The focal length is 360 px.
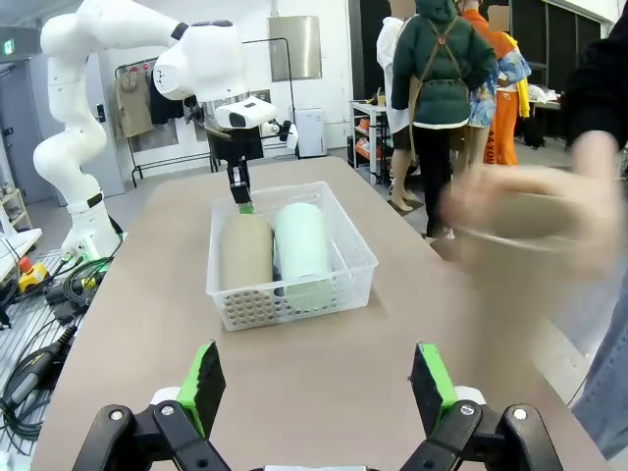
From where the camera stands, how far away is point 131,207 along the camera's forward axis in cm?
332.5

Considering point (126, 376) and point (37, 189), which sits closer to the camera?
point (126, 376)

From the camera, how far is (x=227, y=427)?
32.4 cm

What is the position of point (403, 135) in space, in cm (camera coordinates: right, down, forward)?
(61.5, -78.2, 233.9)

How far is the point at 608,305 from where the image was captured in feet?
4.964

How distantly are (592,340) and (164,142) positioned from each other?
175.51 inches

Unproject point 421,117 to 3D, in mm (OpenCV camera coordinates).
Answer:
(589, -727, 1823)

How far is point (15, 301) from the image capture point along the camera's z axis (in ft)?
2.344

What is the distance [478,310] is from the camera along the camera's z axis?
1.456ft

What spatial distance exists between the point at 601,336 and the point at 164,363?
1913 mm

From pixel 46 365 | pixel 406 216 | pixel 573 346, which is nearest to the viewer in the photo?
pixel 46 365

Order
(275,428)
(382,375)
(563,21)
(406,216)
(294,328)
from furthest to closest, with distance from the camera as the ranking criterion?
(563,21) → (406,216) → (294,328) → (382,375) → (275,428)

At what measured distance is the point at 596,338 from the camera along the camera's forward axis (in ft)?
4.398

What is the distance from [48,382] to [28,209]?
4872 millimetres

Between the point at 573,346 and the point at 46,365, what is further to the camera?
the point at 573,346

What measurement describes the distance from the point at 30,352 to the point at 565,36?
6828 mm

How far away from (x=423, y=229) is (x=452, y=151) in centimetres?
58.8

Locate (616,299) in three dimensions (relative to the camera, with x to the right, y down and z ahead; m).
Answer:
(1.779, 0.301, 1.543)

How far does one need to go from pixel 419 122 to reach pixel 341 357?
1.748 metres

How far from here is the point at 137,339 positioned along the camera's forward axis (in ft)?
1.454

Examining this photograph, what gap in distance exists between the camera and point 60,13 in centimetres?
281.2

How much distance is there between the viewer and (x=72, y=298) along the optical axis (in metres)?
0.717

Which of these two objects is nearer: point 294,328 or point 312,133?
point 294,328
